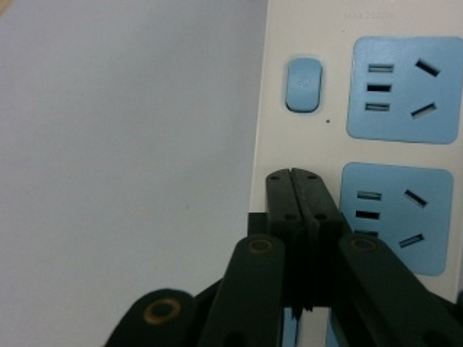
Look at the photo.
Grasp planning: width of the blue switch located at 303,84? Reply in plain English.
The blue switch located at 303,84 measures 11 mm across.
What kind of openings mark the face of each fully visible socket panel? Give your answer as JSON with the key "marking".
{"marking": "narrow slots, some horizontal and some slanted"}
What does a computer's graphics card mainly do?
It processes and produces the images shown on the screen.
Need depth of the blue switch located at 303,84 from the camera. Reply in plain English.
The range from the camera to the blue switch located at 303,84 is 108 mm.
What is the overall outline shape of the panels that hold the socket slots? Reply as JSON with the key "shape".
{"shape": "square with rounded corners"}
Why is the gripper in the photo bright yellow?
The gripper isn't bright yellow; it is black.
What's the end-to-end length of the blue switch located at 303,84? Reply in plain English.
The longest side of the blue switch located at 303,84 is approximately 18 mm.
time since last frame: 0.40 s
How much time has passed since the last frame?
0.40 s
